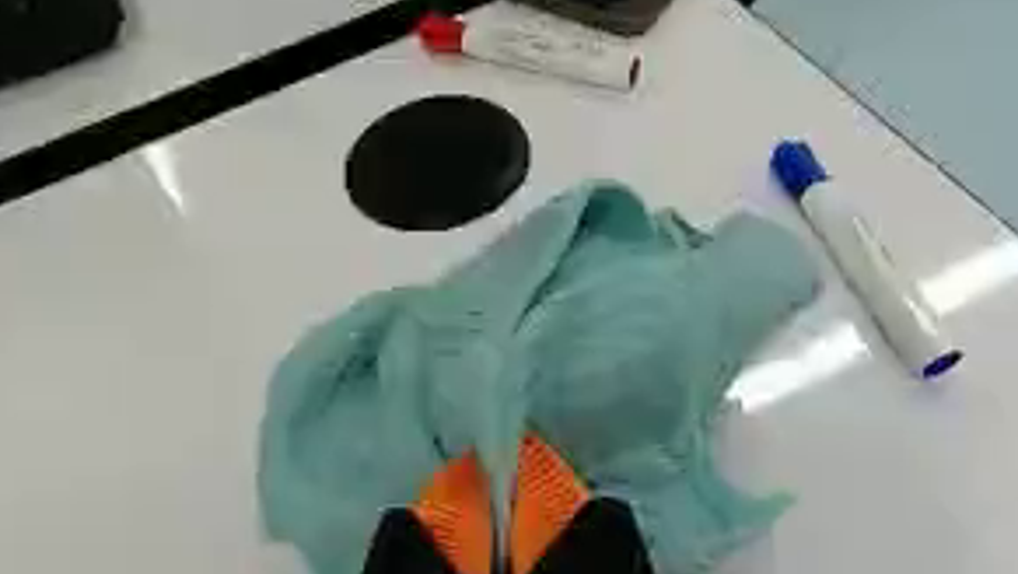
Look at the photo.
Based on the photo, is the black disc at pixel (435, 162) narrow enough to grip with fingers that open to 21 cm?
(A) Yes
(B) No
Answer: (A) Yes
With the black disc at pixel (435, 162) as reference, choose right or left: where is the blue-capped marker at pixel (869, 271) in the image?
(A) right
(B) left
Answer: (A) right
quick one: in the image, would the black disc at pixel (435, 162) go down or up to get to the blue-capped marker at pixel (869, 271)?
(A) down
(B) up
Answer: (A) down
